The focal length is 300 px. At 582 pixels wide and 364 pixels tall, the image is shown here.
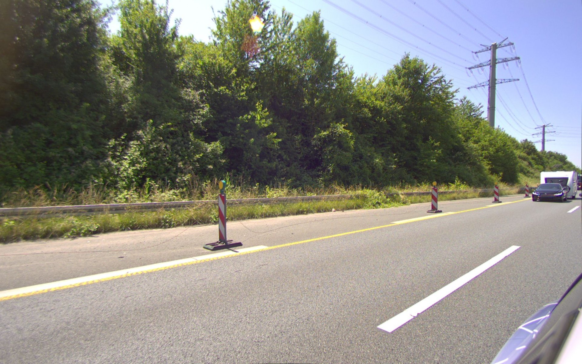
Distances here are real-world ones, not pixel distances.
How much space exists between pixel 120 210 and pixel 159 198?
1.32 m

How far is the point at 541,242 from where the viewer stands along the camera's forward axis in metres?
7.18

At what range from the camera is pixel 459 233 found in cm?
853

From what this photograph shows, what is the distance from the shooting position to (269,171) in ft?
58.5

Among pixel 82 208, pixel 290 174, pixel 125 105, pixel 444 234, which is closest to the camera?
pixel 444 234

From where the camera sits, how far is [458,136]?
41.4 m

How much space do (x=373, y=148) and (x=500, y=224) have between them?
15.9 metres

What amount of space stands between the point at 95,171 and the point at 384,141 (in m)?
23.4

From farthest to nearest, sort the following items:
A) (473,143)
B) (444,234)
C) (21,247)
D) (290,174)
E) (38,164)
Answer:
1. (473,143)
2. (290,174)
3. (38,164)
4. (444,234)
5. (21,247)

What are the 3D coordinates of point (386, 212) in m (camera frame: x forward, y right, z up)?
(14.47, 4.80, -1.57)

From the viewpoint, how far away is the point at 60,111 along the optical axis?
11998mm

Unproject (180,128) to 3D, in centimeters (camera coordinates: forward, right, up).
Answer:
(1560, -553, 250)

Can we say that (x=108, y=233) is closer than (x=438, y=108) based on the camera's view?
Yes

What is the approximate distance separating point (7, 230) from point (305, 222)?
27.4ft

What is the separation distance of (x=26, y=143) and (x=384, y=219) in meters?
13.6

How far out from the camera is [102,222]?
8.88 m

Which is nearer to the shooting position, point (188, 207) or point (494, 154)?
point (188, 207)

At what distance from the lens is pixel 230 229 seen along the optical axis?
30.8 feet

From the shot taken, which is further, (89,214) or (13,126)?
(13,126)

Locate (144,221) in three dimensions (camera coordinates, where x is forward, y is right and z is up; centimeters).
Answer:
(964, -458, -132)

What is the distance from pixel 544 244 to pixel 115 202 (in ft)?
42.3

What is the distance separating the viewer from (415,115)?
114 feet

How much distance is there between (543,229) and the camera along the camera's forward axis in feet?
30.0
